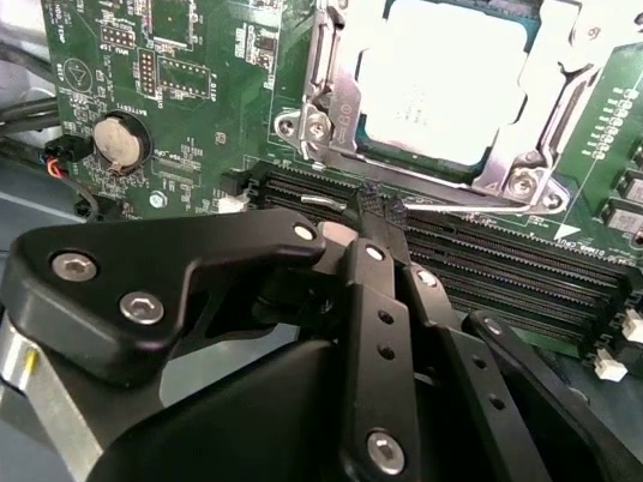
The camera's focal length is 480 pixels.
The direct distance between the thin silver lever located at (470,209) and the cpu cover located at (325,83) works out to 2.6 inches.
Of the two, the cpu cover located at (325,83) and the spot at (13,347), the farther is the cpu cover located at (325,83).
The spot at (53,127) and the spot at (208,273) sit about 6.8 inches from each other.
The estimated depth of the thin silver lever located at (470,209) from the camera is 6.5 inches.
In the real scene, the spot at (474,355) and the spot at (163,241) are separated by 2.5 inches, point to point.
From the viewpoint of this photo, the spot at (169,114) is 7.1 inches away.
